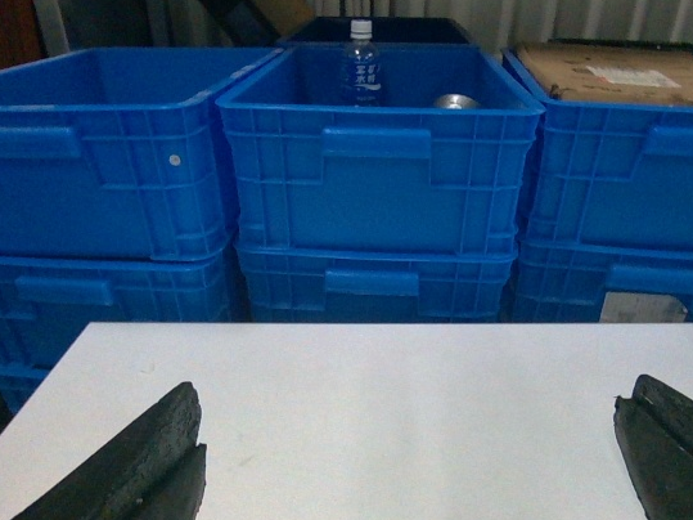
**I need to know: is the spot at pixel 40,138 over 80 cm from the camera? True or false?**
false

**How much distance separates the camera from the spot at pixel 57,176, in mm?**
506 mm

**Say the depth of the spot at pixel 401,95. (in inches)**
33.9 in

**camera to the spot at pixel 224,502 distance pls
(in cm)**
35.9 cm

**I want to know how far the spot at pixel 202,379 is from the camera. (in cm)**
47.2 cm

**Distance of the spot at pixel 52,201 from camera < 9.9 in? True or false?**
false

